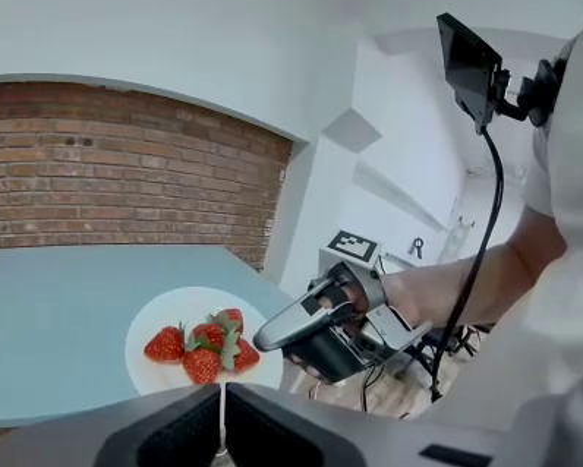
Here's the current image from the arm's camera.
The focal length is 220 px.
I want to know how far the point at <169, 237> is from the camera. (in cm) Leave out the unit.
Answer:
93.4
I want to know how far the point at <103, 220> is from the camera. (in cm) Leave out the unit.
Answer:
69.7
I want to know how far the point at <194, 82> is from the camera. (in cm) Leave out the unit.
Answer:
72.3
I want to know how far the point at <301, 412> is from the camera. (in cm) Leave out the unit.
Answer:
7.0
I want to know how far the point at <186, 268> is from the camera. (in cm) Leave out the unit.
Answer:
74.8
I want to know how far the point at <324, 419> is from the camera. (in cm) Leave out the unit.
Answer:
6.5
